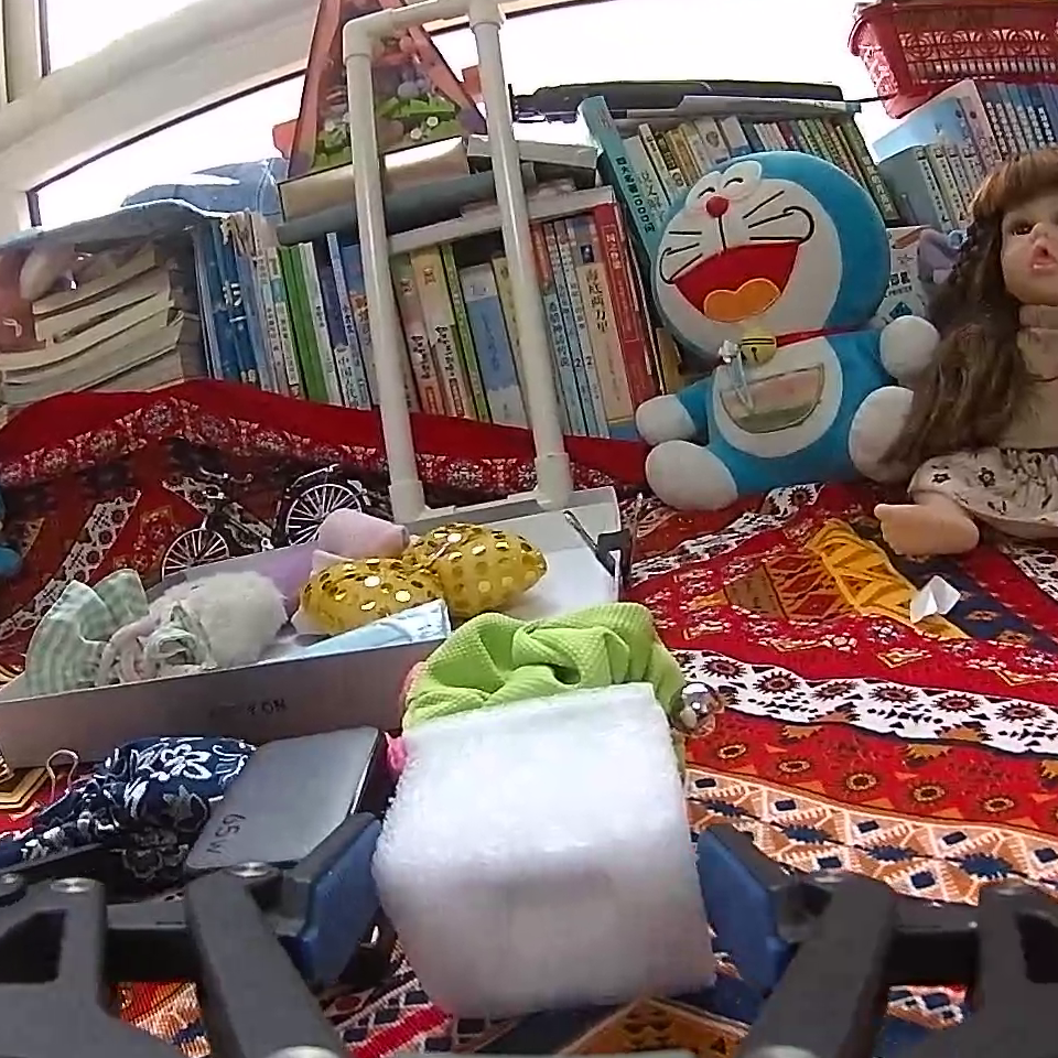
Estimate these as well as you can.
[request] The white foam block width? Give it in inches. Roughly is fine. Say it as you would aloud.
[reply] Two inches.
